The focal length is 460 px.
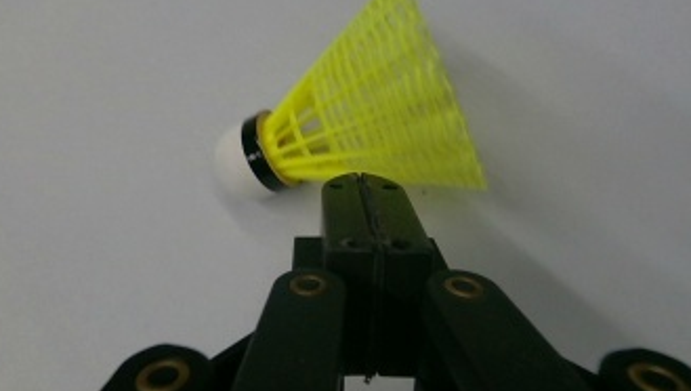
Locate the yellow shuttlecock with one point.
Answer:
(372, 104)

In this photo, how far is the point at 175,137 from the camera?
0.171 metres

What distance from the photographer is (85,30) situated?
0.662 feet

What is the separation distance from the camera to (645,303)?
125mm

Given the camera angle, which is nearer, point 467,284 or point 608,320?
point 467,284

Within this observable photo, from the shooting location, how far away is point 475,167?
14.2 centimetres

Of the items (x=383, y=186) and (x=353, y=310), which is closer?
(x=353, y=310)

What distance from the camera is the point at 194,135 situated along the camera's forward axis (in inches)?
6.69

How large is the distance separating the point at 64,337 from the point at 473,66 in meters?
0.168

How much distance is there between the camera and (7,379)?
5.84 inches

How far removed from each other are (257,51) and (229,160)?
0.184ft

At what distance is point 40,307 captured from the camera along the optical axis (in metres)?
0.156

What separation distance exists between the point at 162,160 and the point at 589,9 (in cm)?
16.1

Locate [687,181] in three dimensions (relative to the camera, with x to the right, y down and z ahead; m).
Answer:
(0.096, -0.004, 0.134)

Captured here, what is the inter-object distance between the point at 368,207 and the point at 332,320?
31 mm

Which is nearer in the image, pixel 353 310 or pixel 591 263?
pixel 353 310

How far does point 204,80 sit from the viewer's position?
17.9 centimetres

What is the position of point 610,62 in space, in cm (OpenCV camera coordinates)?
(8.5, -4.3, 15.1)
